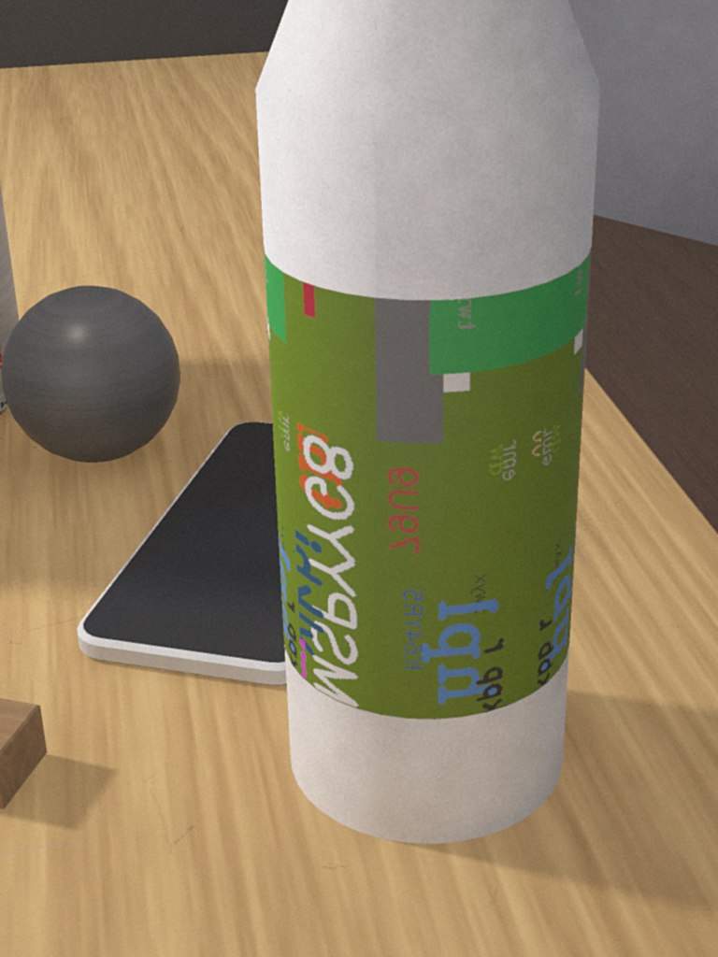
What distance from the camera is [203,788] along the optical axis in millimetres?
412

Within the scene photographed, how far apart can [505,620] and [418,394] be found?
0.066 m

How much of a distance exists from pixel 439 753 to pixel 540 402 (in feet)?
0.313

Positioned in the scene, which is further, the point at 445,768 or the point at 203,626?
the point at 203,626

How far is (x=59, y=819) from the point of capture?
1.320 feet

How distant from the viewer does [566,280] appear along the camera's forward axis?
33.3cm

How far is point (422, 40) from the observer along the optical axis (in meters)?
0.301

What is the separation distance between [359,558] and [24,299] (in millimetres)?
426

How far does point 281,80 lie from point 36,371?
0.819ft

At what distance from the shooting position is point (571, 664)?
459mm

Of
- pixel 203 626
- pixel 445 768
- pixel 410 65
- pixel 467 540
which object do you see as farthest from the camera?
pixel 203 626

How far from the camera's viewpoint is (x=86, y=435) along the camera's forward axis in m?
0.550

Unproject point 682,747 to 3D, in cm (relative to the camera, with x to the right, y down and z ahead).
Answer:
(9.0, 7.5, 42.4)

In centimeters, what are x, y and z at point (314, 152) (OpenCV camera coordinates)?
(-0.9, -6.7, 31.4)

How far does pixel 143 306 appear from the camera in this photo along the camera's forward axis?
22.27 inches

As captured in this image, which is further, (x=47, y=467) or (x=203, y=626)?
(x=47, y=467)

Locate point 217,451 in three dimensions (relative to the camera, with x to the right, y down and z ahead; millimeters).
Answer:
(-53, -10, 570)

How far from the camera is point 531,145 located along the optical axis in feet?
1.017

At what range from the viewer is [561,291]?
0.333 m

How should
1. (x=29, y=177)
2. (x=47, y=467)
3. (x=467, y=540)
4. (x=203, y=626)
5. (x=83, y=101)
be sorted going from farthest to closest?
(x=83, y=101), (x=29, y=177), (x=47, y=467), (x=203, y=626), (x=467, y=540)

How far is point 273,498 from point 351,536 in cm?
18.7

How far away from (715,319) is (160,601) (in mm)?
2148

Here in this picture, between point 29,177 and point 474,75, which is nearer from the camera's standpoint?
point 474,75
